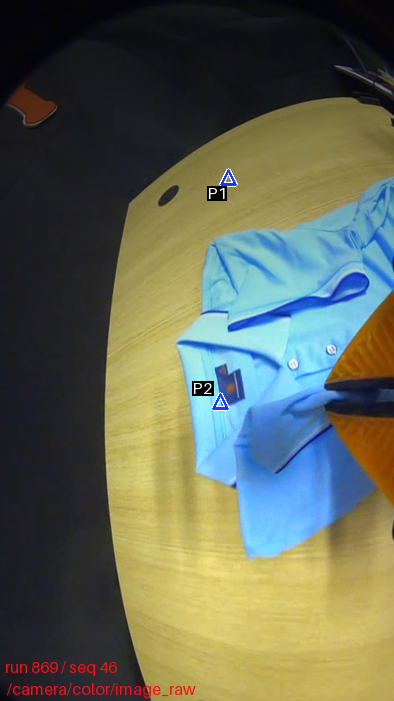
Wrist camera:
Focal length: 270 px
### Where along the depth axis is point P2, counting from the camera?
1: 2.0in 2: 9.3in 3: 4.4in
2

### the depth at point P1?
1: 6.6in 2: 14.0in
2

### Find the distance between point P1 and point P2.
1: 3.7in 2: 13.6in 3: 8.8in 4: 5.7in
2

